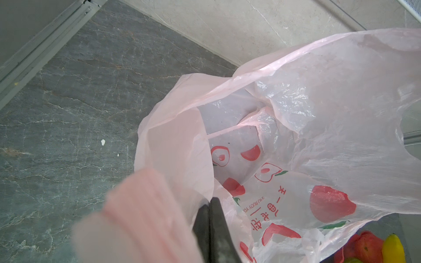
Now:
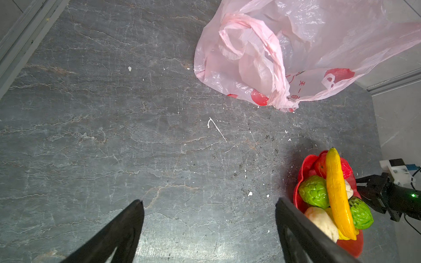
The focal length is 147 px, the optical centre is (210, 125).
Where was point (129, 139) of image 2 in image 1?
hidden
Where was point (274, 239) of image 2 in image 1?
out of view
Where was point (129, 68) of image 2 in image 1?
[103, 142]
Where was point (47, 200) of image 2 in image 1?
out of view
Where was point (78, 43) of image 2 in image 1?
[43, 115]
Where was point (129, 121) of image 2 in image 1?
[90, 215]
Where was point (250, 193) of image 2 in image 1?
out of view
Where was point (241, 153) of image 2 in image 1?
hidden
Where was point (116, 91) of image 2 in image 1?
[81, 174]
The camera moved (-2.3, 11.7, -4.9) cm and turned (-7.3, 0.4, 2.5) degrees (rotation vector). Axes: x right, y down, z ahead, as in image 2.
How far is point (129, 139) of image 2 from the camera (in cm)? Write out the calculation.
In image 1: hidden, so can't triangulate
Estimated depth ~ 28.6 cm
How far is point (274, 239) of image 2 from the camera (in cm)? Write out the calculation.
In image 1: out of view, so can't triangulate
Estimated depth ~ 34.6 cm
